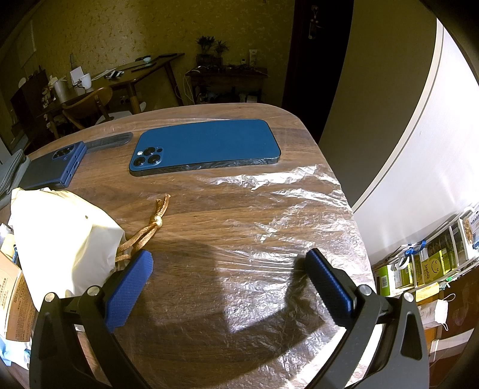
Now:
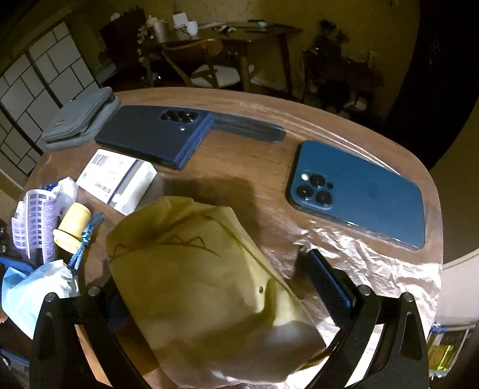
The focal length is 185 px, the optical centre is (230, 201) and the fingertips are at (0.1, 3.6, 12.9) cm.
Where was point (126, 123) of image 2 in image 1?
[33, 171]
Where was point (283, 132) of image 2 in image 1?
[131, 134]
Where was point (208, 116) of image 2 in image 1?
[80, 144]
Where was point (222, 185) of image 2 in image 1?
[90, 184]
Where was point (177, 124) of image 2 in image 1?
[62, 157]
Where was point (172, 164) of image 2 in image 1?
[61, 183]
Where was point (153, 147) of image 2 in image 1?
[48, 178]
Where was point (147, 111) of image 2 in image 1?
[45, 157]
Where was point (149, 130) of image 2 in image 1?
[46, 169]
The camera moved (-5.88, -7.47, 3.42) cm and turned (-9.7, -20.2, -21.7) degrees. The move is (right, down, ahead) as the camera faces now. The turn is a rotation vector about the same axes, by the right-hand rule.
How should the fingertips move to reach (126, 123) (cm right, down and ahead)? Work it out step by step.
Match in image 1: (33, 171)
Lens distortion: too large to triangulate
Estimated depth ≈ 18.5 cm
Right of the camera ≈ -12.8 cm
Down from the camera ≈ -9.6 cm
From the fingertips = (right, down, depth) − fingertips = (-12.8, -9.6, 18.5) − (0.1, 3.6, 12.9) = (-12.9, -13.2, 5.6) cm
Between the fingers? no
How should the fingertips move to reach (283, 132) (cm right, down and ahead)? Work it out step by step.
Match in image 1: (131, 134)
Lens distortion: too large to triangulate
Estimated depth ≈ 16.3 cm
Right of the camera ≈ 5.0 cm
Down from the camera ≈ -6.6 cm
From the fingertips = (right, down, depth) − fingertips = (5.0, -6.6, 16.3) − (0.1, 3.6, 12.9) = (4.9, -10.2, 3.4) cm
Between the fingers? no
